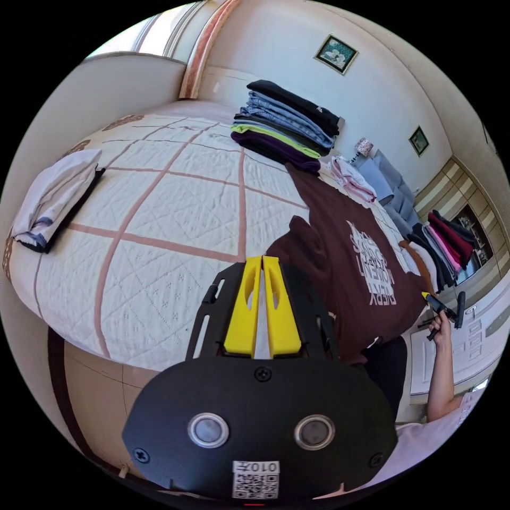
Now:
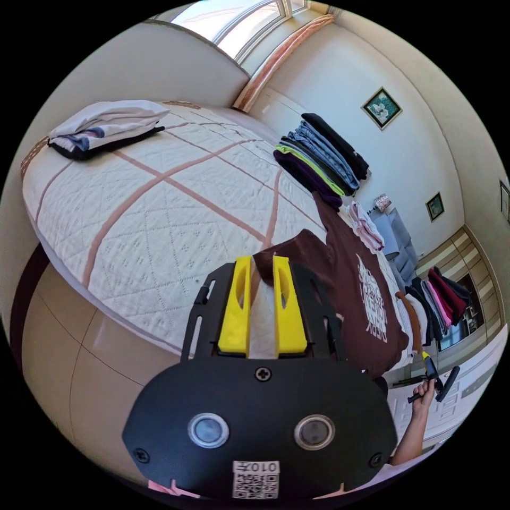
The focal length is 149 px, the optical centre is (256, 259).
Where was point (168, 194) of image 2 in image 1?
[130, 254]
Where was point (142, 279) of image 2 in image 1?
[144, 341]
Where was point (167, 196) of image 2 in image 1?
[130, 257]
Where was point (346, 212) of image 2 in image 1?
[328, 171]
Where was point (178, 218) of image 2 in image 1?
[148, 277]
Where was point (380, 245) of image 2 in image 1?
[372, 197]
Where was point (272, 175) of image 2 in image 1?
[234, 165]
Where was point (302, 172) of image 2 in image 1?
[268, 146]
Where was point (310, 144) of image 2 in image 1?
[267, 114]
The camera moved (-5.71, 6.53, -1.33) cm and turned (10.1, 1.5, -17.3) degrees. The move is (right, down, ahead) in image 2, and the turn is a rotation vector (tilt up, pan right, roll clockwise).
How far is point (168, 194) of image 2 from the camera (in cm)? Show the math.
Same point in image 1: (130, 254)
Lens distortion: too large to triangulate
Depth ≈ 19.4 cm
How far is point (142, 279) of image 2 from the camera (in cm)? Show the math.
Same point in image 1: (144, 341)
Lens distortion: too large to triangulate
Depth ≈ 14.4 cm
